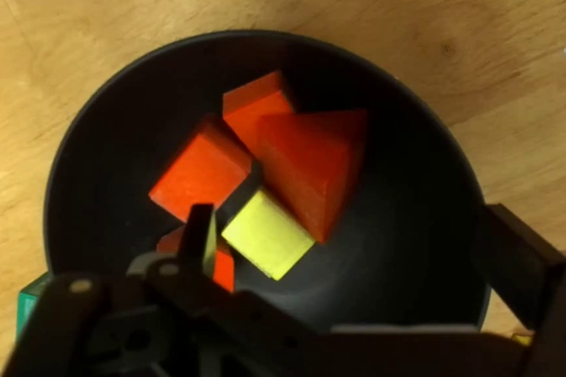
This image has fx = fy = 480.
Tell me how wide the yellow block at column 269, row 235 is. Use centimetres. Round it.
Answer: 4 cm
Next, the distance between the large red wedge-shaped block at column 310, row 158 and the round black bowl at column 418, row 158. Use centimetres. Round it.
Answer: 4 cm
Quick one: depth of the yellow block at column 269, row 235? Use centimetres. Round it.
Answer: 21 cm
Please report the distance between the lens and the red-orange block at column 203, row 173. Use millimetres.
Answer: 205 mm
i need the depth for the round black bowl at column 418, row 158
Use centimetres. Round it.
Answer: 19 cm
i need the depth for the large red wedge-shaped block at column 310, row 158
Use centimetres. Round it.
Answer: 19 cm
